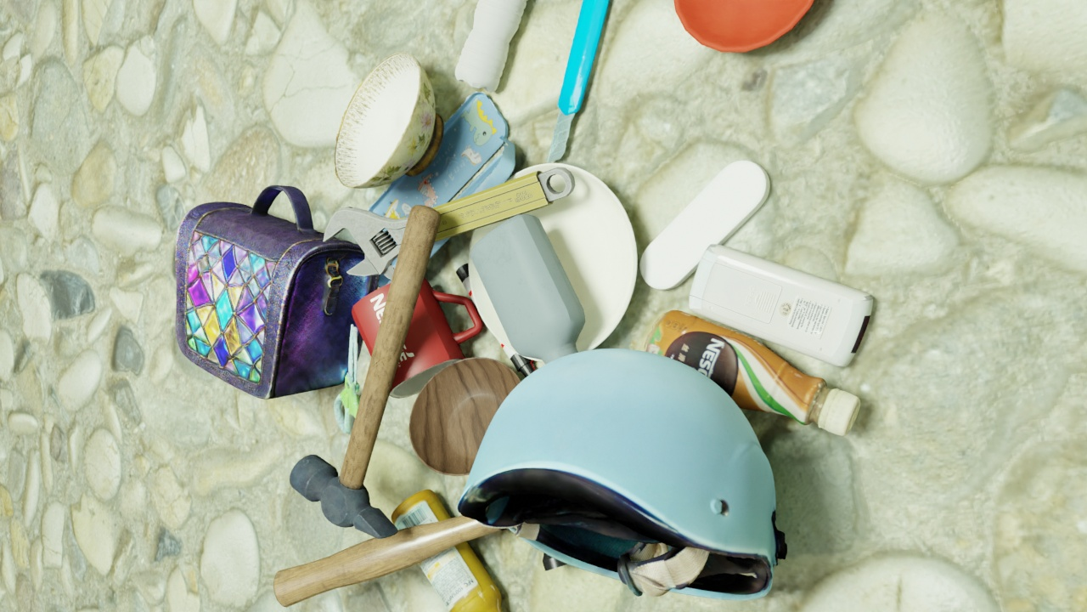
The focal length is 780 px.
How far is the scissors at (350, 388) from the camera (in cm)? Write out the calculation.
Edge pixels: (358, 331), (338, 426)
Actual size across the view ≈ 10.7 cm
Size in the image = √((358 − 338)² + (426 − 331)²) = 97 px
Depth = focal length × actual size ÷ size in the image = 780 × 10.7 ÷ 97 = 86.0 cm
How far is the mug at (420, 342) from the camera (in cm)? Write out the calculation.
Edge pixels: (371, 353), (473, 301)
Actual size across the view ≈ 11.7 cm
Size in the image = √((473 − 371)² + (353 − 301)²) = 114 px
Depth = focal length × actual size ÷ size in the image = 780 × 11.7 ÷ 114 = 80.1 cm
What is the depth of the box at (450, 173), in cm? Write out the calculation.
Edge pixels: (491, 98), (386, 216)
Actual size across the view ≈ 16.3 cm
Size in the image = √((491 − 386)² + (216 − 98)²) = 158 px
Depth = focal length × actual size ÷ size in the image = 780 × 16.3 ÷ 158 = 80.5 cm
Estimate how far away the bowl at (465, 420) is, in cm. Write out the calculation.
Edge pixels: (489, 358), (428, 466)
Actual size across the view ≈ 11.8 cm
Size in the image = √((489 − 428)² + (466 − 358)²) = 124 px
Depth = focal length × actual size ÷ size in the image = 780 × 11.8 ÷ 124 = 74.2 cm
